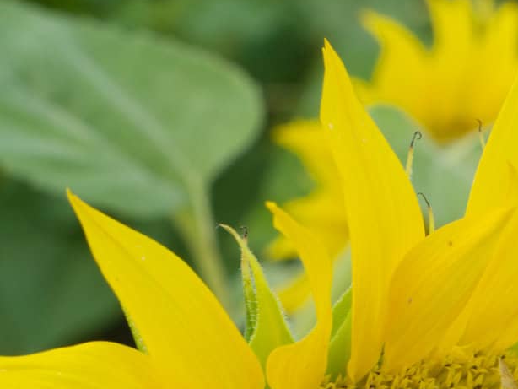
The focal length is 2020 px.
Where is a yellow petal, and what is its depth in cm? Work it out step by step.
Pixel: (369, 208)
Opposite edges: (328, 46), (377, 359)
Size in the image = sqrt((377 - 328)^2 + (359 - 46)^2) = 317 px
Actual size ≈ 4.3 cm
Distance from the camera = focal length * actual size / size in the image = 2020 * 4.3 / 317 = 27.4 cm
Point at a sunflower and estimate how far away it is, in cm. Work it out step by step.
Pixel: (419, 92)
Opposite edges: (267, 254), (505, 1)
Size in the image = sqrt((505 - 267)^2 + (254 - 1)^2) = 347 px
Actual size ≈ 8.4 cm
Distance from the camera = focal length * actual size / size in the image = 2020 * 8.4 / 347 = 48.9 cm
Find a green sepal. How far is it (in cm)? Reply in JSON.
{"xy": [261, 314], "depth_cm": 27.2}
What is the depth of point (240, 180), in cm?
58.0
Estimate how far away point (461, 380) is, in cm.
28.6
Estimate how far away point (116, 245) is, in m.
0.26
